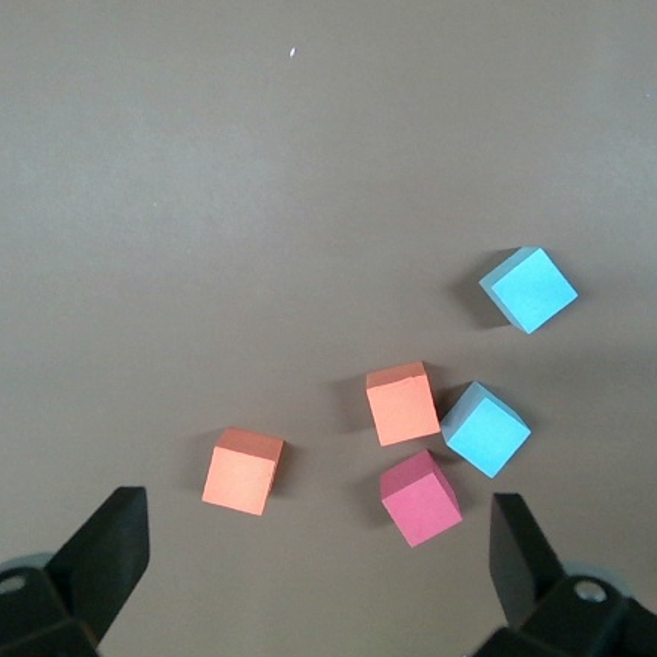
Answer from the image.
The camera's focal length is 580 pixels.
The bumpy foam light blue cube at <526, 284> measures 6.5 centimetres across.
The bumpy foam light blue cube at <526, 284> sits 54.4 centimetres from the camera.
